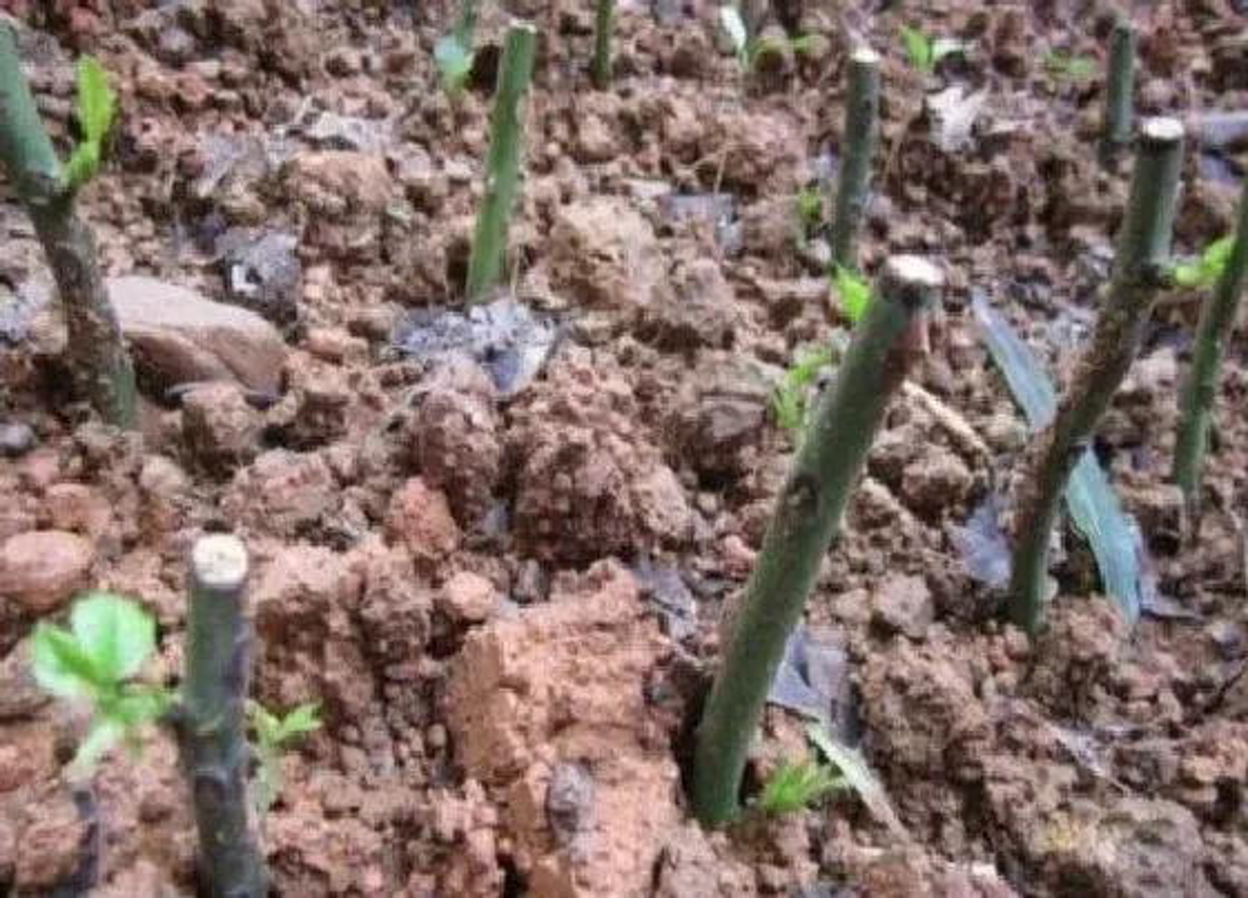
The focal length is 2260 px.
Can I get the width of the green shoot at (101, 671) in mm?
25 mm
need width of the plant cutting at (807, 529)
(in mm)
11 mm
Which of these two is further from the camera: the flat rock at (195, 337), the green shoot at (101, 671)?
the flat rock
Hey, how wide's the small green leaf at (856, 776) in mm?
6 mm
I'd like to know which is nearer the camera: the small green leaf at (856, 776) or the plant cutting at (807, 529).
the plant cutting
